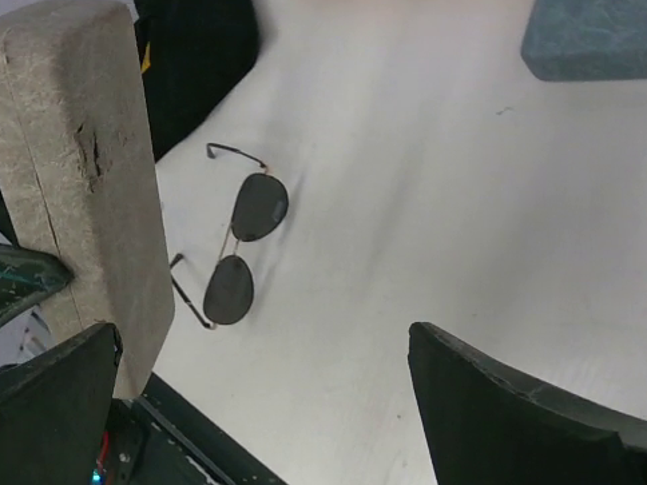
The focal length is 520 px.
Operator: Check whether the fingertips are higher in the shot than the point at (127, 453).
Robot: yes
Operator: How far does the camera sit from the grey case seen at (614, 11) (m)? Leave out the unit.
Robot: 0.274
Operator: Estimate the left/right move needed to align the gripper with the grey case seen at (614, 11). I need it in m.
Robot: right 0.186
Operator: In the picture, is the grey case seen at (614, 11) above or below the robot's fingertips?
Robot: above
